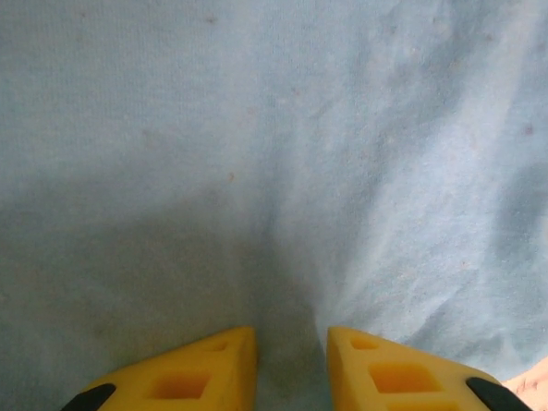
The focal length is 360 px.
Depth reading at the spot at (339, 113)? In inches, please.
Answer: 4 in.
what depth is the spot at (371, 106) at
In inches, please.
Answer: 4 in.
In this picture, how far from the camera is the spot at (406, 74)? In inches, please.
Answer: 4 in.
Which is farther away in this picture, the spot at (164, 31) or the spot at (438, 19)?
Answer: The spot at (438, 19).
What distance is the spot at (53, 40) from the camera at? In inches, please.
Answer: 3 in.
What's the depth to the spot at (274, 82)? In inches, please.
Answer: 3 in.
